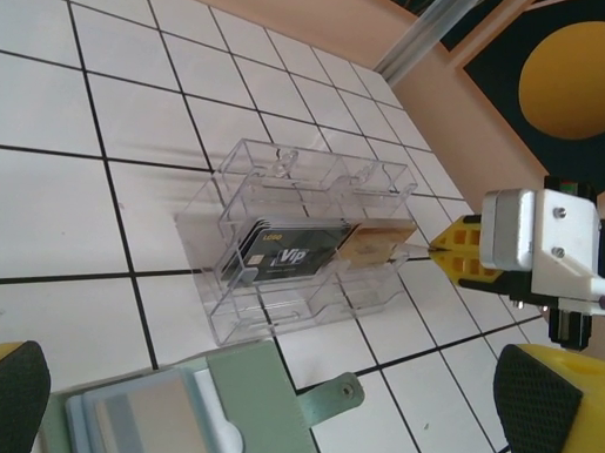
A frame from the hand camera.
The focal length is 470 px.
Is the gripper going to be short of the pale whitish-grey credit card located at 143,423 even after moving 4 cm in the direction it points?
Yes
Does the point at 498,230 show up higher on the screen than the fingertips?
Yes
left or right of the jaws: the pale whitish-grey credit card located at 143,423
Left
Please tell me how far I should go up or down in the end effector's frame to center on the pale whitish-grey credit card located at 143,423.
14.4 cm down
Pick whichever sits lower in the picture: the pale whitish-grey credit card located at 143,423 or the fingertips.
The pale whitish-grey credit card located at 143,423
